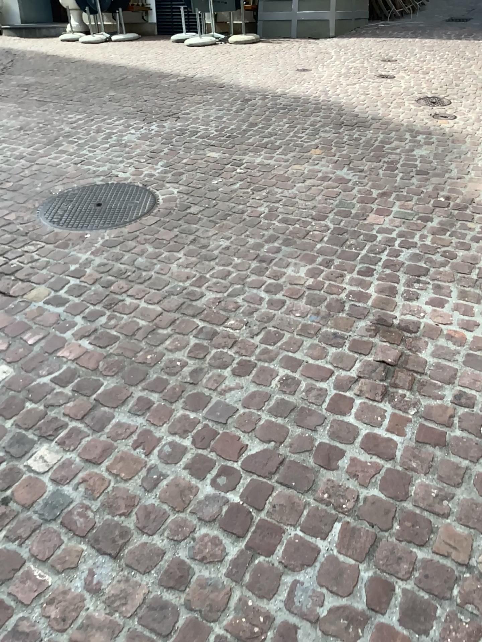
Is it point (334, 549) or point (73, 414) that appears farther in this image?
point (73, 414)

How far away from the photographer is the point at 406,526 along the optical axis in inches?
58.1

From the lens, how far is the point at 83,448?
1.73 metres

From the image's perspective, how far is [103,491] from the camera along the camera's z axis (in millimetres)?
1598

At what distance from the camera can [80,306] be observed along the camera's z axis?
2.40m

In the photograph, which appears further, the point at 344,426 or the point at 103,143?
the point at 103,143

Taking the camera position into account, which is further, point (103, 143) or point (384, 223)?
point (103, 143)

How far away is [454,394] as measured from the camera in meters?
1.87

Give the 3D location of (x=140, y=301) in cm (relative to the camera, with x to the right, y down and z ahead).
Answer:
(-44, -6, 241)

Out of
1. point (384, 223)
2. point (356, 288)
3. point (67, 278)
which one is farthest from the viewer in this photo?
point (384, 223)

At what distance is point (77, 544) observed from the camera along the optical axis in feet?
4.82

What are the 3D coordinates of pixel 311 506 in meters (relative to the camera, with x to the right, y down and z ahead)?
(0.20, 0.55, 1.53)

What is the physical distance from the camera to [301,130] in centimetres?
433

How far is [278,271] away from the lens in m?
2.58

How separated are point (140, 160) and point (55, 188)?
671 mm

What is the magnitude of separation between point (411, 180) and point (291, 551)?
105 inches

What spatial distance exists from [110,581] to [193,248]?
1749 millimetres

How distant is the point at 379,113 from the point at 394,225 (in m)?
2.16

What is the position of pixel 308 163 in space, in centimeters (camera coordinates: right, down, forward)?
(48, -104, 372)

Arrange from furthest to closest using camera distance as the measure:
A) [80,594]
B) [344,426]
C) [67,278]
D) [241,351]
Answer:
[67,278] > [241,351] > [344,426] > [80,594]

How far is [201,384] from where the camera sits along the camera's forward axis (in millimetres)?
1963

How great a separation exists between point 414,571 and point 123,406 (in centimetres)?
105

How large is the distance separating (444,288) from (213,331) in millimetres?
1054
